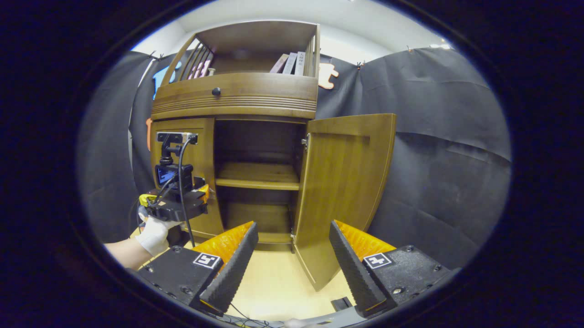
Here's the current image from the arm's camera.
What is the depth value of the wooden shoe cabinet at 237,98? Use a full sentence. The distance between the lens and the wooden shoe cabinet at 237,98 is 33.6 centimetres.
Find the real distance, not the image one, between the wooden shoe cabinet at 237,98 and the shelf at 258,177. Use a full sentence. The wooden shoe cabinet at 237,98 and the shelf at 258,177 are 30.2 centimetres apart.
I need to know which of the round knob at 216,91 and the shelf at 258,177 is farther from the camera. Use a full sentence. Seen from the camera, of the round knob at 216,91 and the shelf at 258,177 the further one is the shelf.
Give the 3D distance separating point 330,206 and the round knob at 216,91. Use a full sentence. Between point 330,206 and the round knob at 216,91, the distance is 43.7 centimetres.
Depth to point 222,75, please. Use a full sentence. Relative to the camera, point 222,75 sits at a depth of 30.7 centimetres.
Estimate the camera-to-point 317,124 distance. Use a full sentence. The camera is separated from point 317,124 by 33.9 centimetres.
